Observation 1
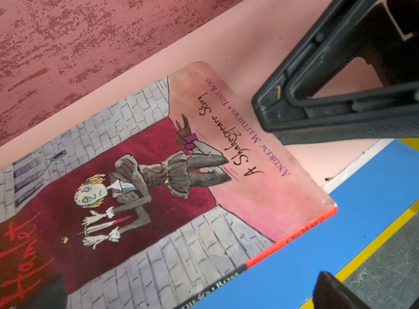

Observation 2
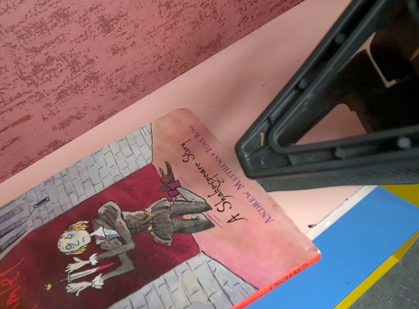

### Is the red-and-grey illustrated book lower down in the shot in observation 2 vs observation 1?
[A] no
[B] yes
B

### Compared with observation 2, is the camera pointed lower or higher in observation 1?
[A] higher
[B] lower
B

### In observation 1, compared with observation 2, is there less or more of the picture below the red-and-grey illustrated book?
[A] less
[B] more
B

